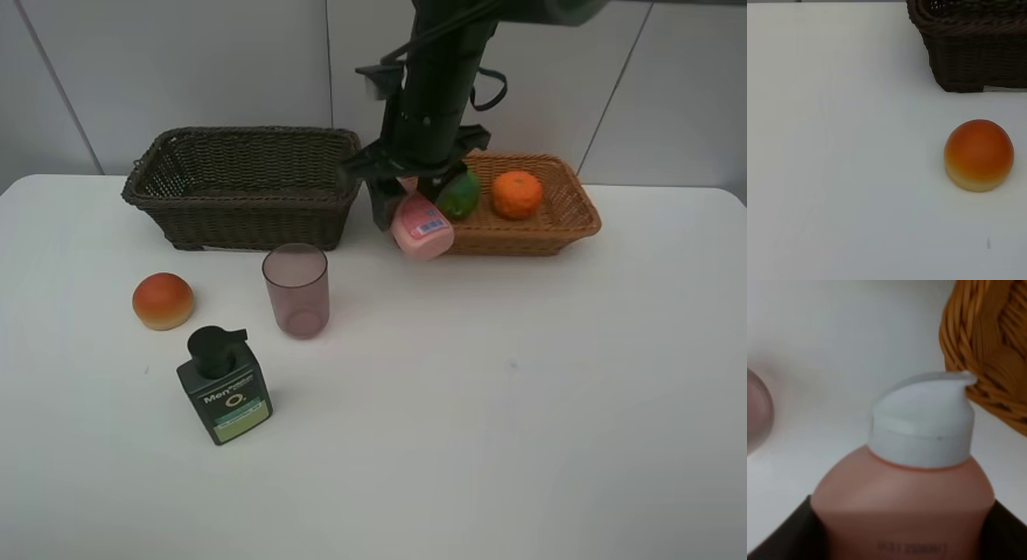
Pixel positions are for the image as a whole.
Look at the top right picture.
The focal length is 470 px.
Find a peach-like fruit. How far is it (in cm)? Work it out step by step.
Location: (979, 154)
Edges: (978, 120), (978, 192)
Apparent size = 192 - 120 = 72 px
Real size ~ 6.8 cm
Depth = focal length * real size / apparent size = 470 * 6.8 / 72 = 44.4 cm
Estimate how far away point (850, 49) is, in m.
0.57
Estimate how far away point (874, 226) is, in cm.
43.0
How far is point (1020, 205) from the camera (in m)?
0.44
